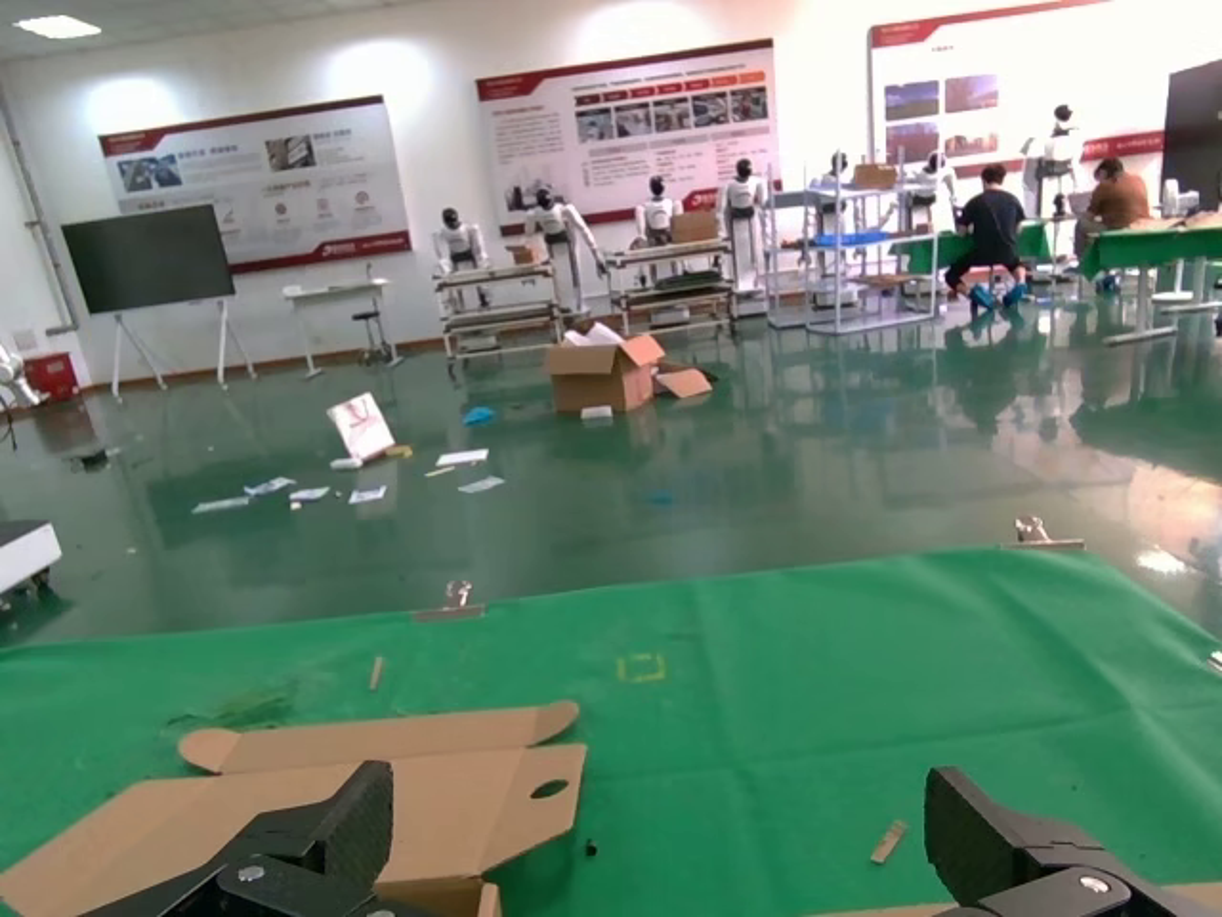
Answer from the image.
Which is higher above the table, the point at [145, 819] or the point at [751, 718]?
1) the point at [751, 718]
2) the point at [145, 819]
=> 2)
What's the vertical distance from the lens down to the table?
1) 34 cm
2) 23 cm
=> 1)
